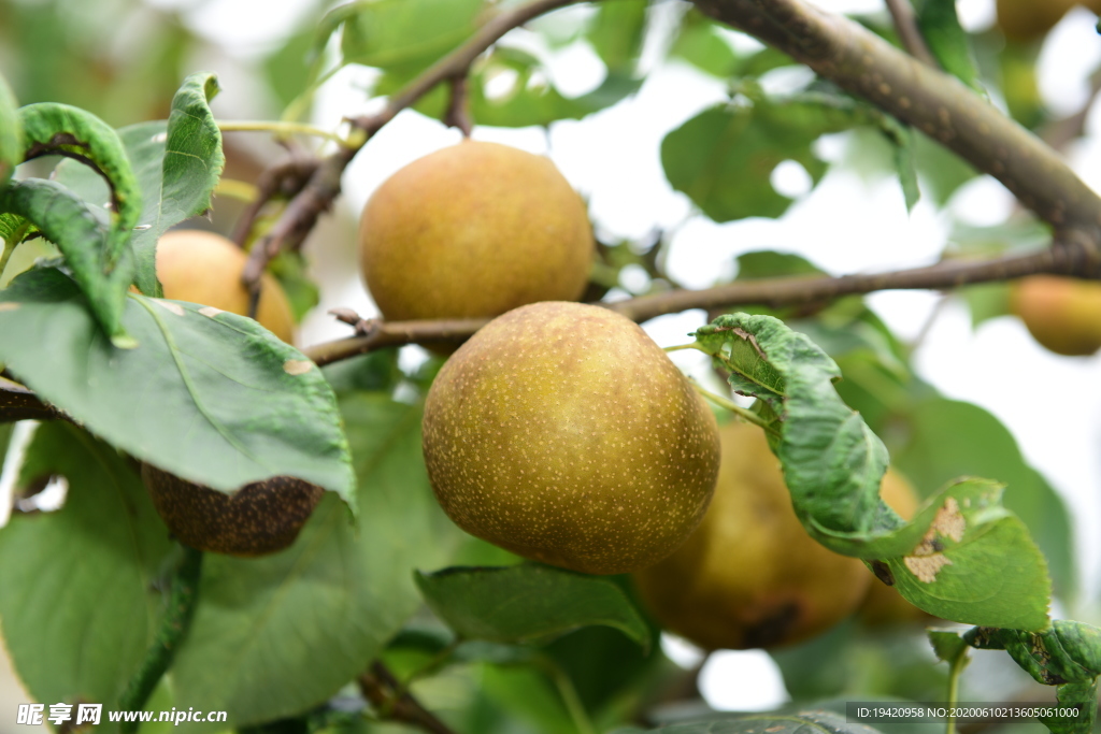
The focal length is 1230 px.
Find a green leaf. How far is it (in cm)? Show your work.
Position in the image: (852, 472)
Edge pixels: (705, 327), (1043, 628)
Size in the image = √((1043 − 705)² + (628 − 327)²) = 453 px
Real size ≈ 10.9 cm
Distance = focal length × real size ÷ size in the image = 1230 × 10.9 ÷ 453 = 29.6 cm
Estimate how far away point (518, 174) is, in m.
0.399
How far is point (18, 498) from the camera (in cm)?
39.7
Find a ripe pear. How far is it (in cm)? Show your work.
Position in the image: (569, 441)
Edge pixels: (438, 378), (705, 502)
Size in the image = √((705 − 438)² + (502 − 378)²) = 294 px
Real size ≈ 7.7 cm
Distance = focal length × real size ÷ size in the image = 1230 × 7.7 ÷ 294 = 32.2 cm
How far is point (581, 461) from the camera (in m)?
0.312
